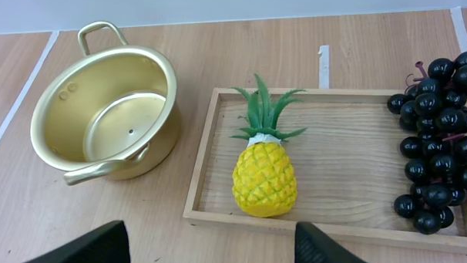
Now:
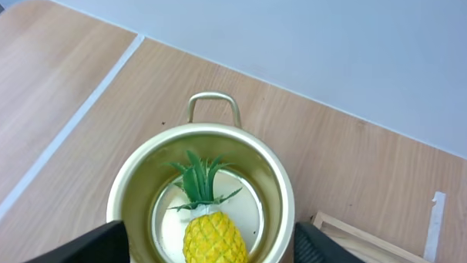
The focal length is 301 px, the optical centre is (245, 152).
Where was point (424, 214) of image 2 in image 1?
[313, 65]
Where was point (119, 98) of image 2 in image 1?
[47, 81]
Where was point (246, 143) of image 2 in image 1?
[132, 53]
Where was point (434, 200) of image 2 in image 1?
[319, 52]
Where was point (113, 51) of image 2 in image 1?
[36, 51]
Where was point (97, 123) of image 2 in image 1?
[34, 104]
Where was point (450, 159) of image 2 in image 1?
[327, 19]
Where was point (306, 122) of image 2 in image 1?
[201, 39]
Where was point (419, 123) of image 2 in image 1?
out of view
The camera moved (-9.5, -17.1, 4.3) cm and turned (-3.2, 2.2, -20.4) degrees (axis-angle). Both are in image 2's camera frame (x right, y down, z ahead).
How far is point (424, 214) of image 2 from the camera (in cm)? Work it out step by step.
Same point in image 1: (313, 65)
Lens distortion: small
Corrected for the turn = (313, 65) rotated by (3.2, -2.2, 20.4) degrees = (331, 75)
Disparity in y = 75 - 214 = -139 px
Pixels from centre = 75 - 152 = -77 px
Depth = (focal length · move down - pixels from centre · move ahead) / disparity = (301 · (-17.1) - (-77) · 4.3) / (-139) = (-5147.1 - (-331.1)) / (-139) = -4816 / (-139) = 34.6 cm
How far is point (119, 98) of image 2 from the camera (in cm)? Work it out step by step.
Same point in image 1: (47, 81)
Lens distortion: small
Corrected for the turn = (47, 81) rotated by (3.2, -2.2, 20.4) degrees = (68, -9)
Disparity in y = -9 - 98 = -107 px
Pixels from centre = -9 - 152 = -161 px
Depth = (focal length · move down - pixels from centre · move ahead) / disparity = (301 · (-17.1) - (-161) · 4.3) / (-107) = (-5147.1 - (-692.3)) / (-107) = -4454.8 / (-107) = 41.6 cm
